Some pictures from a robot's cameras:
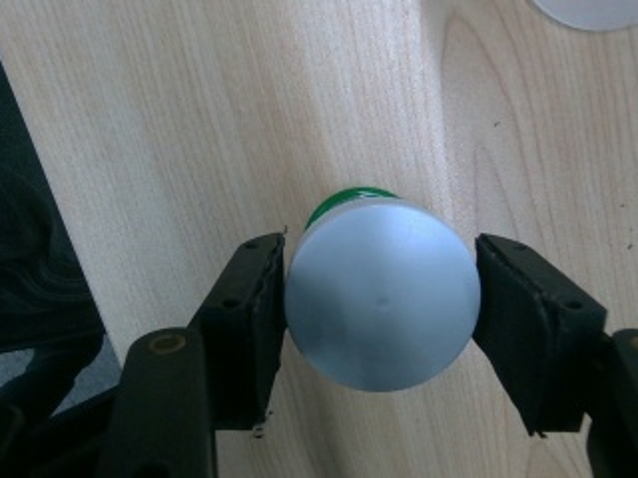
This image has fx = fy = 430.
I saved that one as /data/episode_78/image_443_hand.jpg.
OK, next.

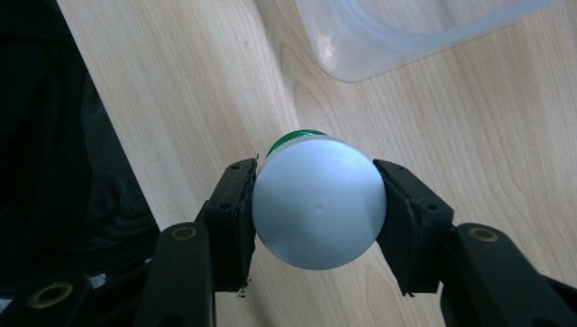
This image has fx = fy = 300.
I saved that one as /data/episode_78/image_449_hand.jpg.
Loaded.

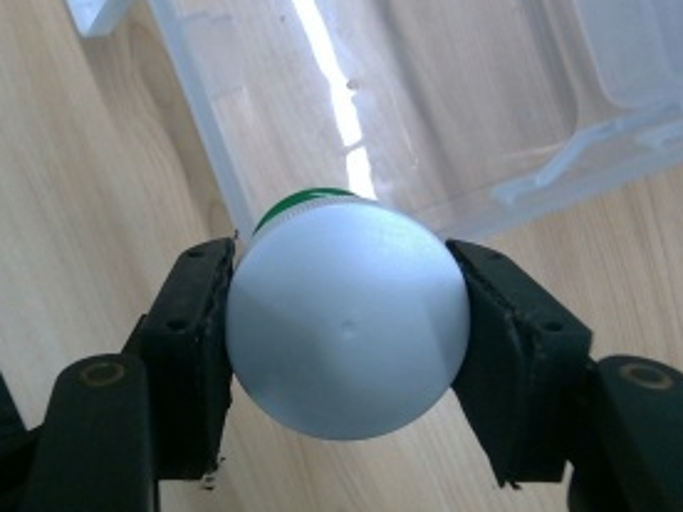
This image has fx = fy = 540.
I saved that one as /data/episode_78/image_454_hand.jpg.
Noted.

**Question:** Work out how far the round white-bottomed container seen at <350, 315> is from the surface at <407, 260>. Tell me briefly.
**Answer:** That's roughly 1.2 centimeters.

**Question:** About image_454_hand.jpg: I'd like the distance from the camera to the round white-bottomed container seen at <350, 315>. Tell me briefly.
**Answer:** The depth is 8.4 centimeters.

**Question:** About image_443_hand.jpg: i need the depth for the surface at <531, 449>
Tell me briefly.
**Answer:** 15.2 centimeters.

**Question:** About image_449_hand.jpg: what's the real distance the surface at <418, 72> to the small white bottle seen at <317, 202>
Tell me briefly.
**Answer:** Roughly 17.5 centimeters.

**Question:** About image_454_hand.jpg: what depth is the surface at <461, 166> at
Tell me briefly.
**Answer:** 28.4 centimeters from the camera.

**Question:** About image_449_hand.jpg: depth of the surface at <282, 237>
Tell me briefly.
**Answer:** Maybe 8.5 centimeters.

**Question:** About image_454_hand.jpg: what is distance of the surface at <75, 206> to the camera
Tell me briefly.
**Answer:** 25.9 centimeters.

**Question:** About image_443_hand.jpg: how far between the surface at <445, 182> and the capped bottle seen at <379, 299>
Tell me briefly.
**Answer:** approx 6.8 centimeters

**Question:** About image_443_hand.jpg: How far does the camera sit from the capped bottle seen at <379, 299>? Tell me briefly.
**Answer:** About 8.1 centimeters.

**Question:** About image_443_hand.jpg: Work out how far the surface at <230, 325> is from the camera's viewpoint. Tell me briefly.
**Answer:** Somewhere near 7.2 centimeters.

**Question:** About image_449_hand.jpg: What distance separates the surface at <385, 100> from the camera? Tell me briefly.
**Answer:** Depth: 21.5 centimeters.

